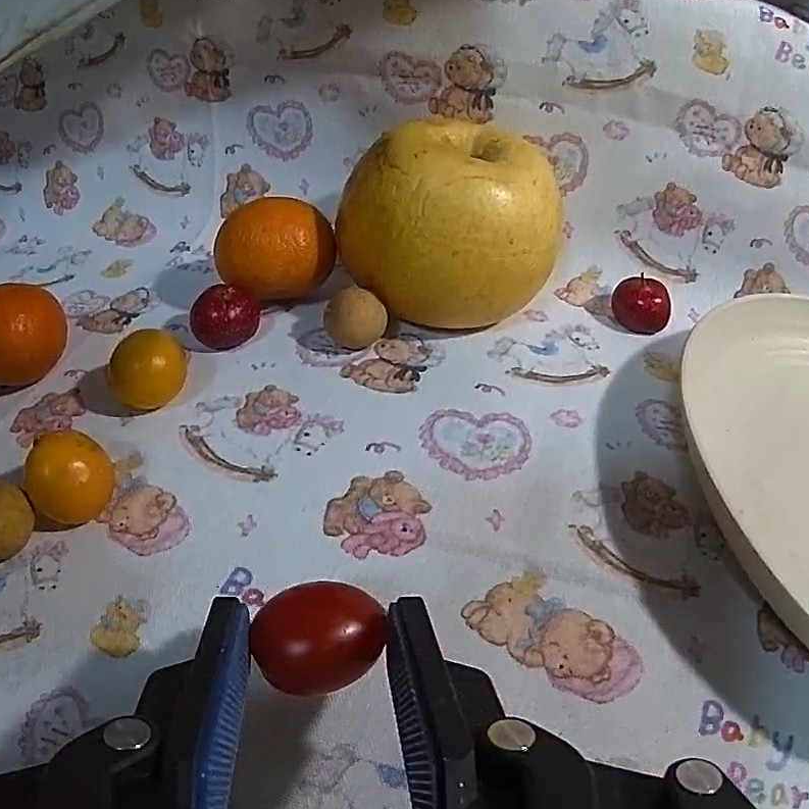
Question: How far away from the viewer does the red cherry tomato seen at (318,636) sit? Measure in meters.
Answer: 0.118 meters

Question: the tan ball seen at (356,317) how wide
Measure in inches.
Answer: 0.9 inches

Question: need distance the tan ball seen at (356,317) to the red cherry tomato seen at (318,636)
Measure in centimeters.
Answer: 13.8 centimeters

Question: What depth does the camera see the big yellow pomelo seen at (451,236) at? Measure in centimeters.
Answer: 20.1 centimeters

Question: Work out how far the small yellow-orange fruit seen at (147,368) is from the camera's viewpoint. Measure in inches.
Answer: 8.3 inches

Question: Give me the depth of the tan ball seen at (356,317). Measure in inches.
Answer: 8.9 inches

